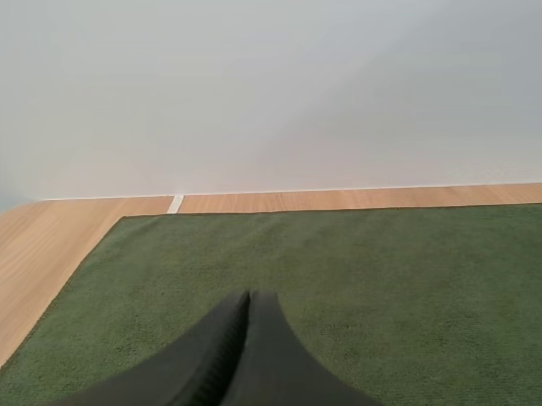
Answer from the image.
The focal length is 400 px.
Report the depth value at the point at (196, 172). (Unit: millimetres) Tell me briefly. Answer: About 491mm.
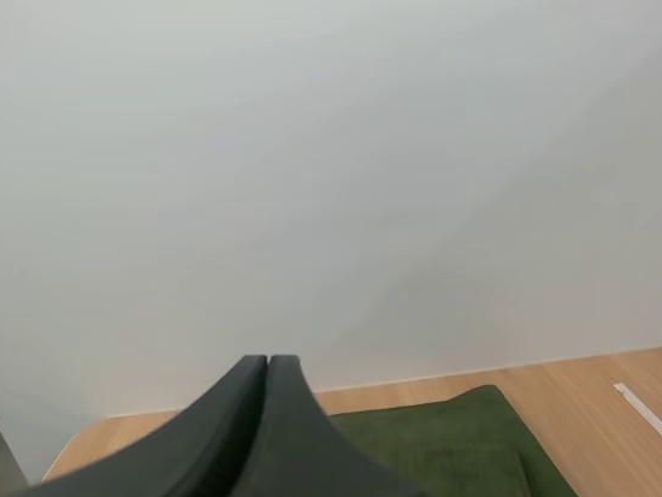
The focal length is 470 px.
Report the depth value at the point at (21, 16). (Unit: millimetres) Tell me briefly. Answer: About 426mm.
